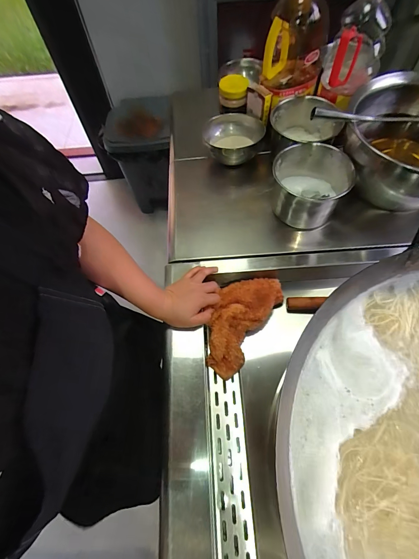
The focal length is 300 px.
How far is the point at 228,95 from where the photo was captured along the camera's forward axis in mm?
672

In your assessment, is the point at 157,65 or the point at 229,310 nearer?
the point at 229,310

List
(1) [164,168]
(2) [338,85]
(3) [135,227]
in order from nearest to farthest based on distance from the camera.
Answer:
(2) [338,85] < (1) [164,168] < (3) [135,227]

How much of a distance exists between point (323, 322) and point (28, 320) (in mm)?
319

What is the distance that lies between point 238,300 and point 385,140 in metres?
0.476

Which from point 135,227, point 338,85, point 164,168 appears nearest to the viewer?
point 338,85

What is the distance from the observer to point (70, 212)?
12.88 inches

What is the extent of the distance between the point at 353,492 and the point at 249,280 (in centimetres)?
36.1

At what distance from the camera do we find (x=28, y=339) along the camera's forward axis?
0.758 feet

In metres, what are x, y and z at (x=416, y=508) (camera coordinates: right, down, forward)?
(0.205, 0.227, 0.293)

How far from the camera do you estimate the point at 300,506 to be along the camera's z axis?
11.62 inches

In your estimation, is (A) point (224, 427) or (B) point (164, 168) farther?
(B) point (164, 168)

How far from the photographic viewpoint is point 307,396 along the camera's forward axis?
0.343 metres

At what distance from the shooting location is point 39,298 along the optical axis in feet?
0.782

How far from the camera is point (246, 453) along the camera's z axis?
494 millimetres

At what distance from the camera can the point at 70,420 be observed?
274 millimetres

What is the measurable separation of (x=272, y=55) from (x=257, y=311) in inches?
20.91

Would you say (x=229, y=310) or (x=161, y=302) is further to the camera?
(x=229, y=310)

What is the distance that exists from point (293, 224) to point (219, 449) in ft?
1.453

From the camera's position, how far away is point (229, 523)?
45.1 centimetres

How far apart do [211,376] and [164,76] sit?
112.9cm

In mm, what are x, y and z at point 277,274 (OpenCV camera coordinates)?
(138, -10, 600)

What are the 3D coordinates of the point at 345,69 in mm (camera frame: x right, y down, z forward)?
(302, -468, 661)
